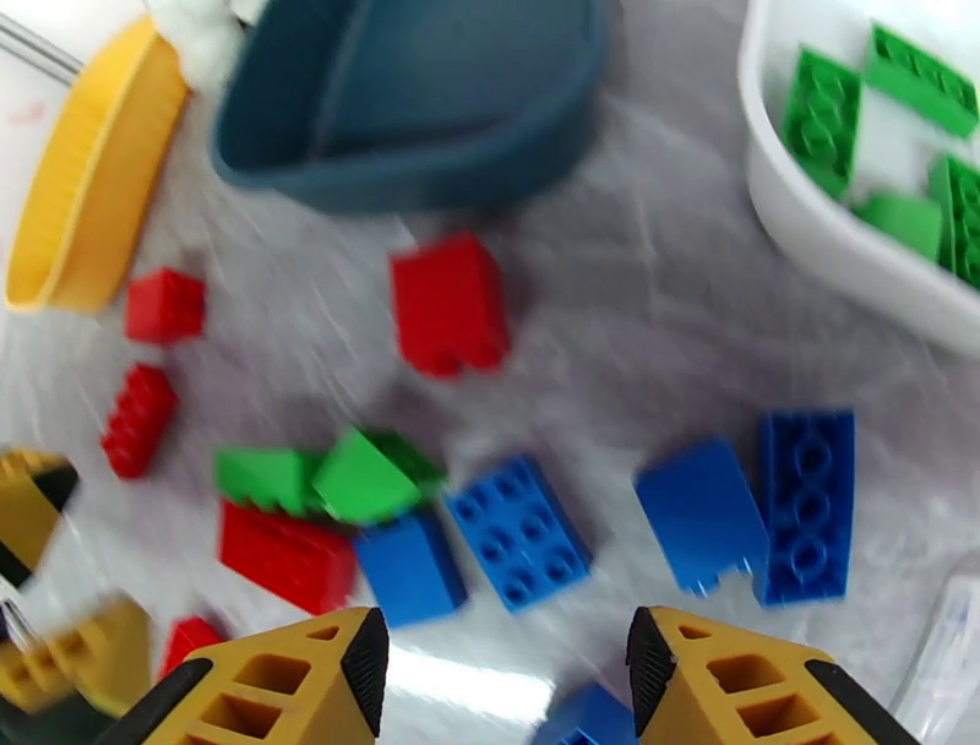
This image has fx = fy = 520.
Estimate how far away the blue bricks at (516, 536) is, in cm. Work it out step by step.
Physical size: about 3.2 cm
Opposite edges: (478, 559), (560, 510)
Apparent size = sqrt((560 - 478)^2 + (559 - 510)^2) = 96 px
Distance = focal length * physical size / apparent size = 520 * 3.2 / 96 = 17.3 cm
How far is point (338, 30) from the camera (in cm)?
23.0
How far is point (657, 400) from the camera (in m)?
0.18
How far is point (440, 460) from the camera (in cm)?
19.7
